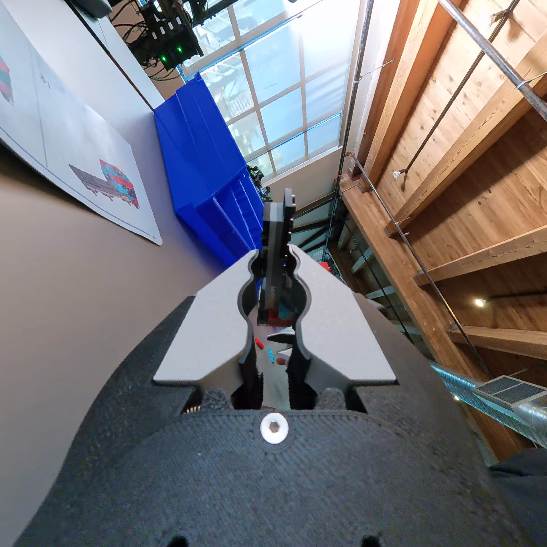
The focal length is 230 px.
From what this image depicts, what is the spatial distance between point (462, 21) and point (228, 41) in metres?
2.02

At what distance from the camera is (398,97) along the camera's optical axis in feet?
9.96

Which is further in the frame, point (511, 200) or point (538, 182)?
point (511, 200)

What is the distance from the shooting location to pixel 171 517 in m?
0.04

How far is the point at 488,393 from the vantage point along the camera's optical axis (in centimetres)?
290.6

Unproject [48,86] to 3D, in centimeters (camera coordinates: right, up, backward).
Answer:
(-15.3, 12.7, -15.6)

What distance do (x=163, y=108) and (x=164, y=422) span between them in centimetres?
48.7

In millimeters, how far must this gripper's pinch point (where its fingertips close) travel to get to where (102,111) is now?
229

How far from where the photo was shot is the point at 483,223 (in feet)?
9.92

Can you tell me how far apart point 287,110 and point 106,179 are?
12.911 ft

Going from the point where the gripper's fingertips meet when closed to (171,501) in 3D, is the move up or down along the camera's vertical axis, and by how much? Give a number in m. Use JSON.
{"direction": "down", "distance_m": 0.057}

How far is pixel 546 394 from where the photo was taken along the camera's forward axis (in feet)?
8.04

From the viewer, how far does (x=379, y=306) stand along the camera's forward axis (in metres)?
0.33

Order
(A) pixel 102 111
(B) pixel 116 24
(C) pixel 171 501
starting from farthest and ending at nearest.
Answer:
(B) pixel 116 24
(A) pixel 102 111
(C) pixel 171 501

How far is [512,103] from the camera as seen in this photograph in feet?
6.22

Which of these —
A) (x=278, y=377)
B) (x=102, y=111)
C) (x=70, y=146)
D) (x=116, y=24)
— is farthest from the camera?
(x=116, y=24)

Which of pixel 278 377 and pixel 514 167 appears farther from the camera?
pixel 514 167

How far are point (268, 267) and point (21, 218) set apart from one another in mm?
115

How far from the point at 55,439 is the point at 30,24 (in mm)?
290

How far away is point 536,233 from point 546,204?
0.36 metres

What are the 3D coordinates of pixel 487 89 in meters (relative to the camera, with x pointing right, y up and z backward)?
(2.143, 1.845, -2.303)

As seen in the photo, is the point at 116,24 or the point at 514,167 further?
the point at 514,167

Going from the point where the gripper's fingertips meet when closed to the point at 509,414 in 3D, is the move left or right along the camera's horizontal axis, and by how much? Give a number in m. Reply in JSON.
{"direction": "right", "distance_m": 2.708}

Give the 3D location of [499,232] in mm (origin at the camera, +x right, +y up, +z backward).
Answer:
(2816, 513, -2859)

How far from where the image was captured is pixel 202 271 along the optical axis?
0.28 m

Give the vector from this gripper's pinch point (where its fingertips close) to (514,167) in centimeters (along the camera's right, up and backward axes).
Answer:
(250.2, 108.1, -222.6)

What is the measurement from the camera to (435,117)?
9.825 ft
